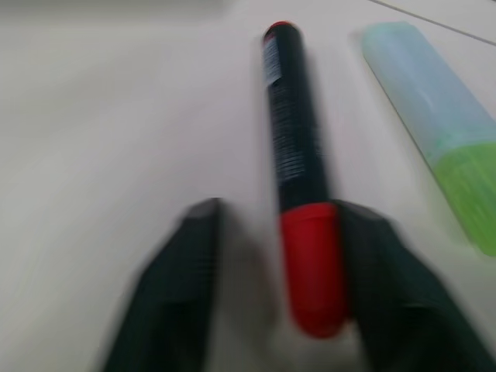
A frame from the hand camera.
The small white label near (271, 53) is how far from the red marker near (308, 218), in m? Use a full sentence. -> The actual distance between the red marker near (308, 218) and the small white label near (271, 53) is close to 0.067 m.
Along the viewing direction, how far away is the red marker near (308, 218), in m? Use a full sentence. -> The red marker near (308, 218) sits 0.085 m from the camera.
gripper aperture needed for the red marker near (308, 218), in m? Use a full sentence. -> The width across the red marker near (308, 218) works out to 0.014 m.
